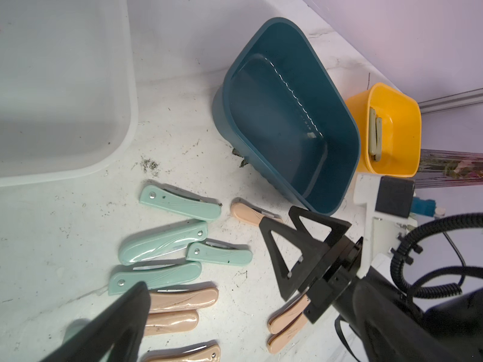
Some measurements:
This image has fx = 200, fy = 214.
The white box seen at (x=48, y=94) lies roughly 0.239 metres from the fingertips.
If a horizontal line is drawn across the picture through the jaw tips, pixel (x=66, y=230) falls above it.
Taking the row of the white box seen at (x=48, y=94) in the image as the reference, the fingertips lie below it.
